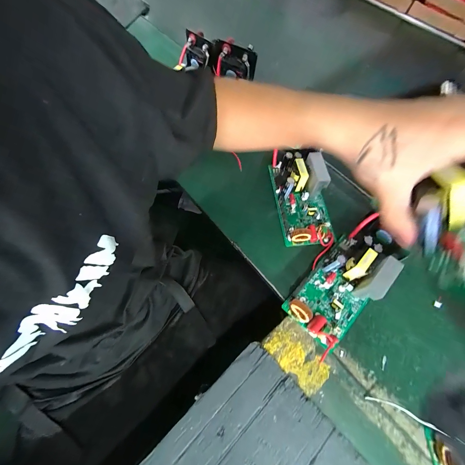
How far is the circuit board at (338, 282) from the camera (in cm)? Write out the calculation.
Edges: (388, 234), (303, 326)
Actual span ≈ 19.9 cm
Span in pixels = sqrt((388 - 303)^2 + (326 - 234)^2) = 125 px
Focal length ≈ 230 px
Distance from the camera = focal length * actual span / span in pixels = 230 * 19.9 / 125 = 36.6 cm
